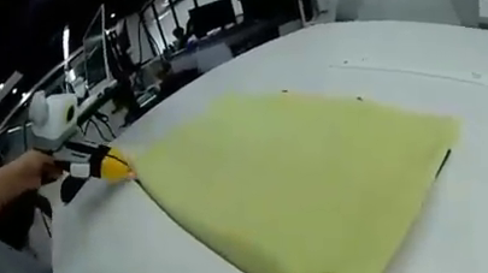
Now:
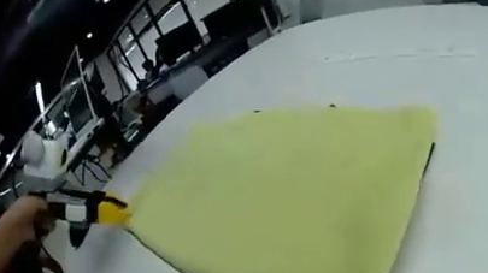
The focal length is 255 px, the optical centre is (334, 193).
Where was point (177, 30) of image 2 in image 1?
[213, 5]
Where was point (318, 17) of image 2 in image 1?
[354, 18]
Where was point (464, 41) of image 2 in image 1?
out of view
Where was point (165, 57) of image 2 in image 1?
[196, 28]
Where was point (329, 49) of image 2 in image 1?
[354, 52]
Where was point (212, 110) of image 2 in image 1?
[223, 91]
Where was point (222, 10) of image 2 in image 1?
out of view
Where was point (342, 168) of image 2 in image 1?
[332, 184]
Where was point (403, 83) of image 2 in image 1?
[420, 101]
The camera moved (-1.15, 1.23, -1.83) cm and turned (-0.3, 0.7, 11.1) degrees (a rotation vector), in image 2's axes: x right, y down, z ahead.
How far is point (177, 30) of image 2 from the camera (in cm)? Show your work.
Same point in image 1: (213, 5)
Lens distortion: too large to triangulate
Estimated depth ≈ 200.0 cm
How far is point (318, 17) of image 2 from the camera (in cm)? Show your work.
Same point in image 1: (354, 18)
Lens distortion: too large to triangulate
Estimated depth ≈ 171.8 cm
